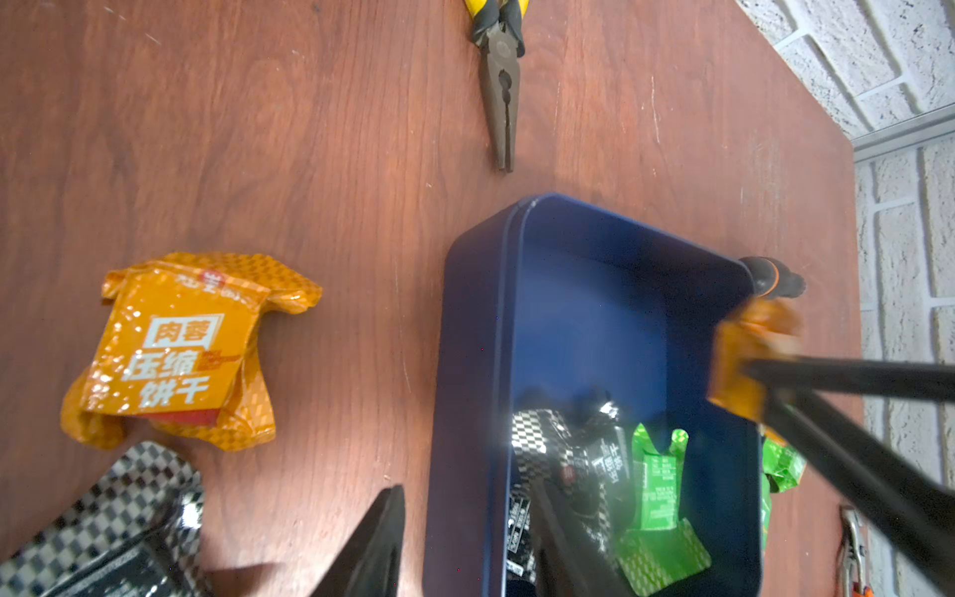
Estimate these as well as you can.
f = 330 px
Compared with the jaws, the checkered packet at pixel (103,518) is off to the left.
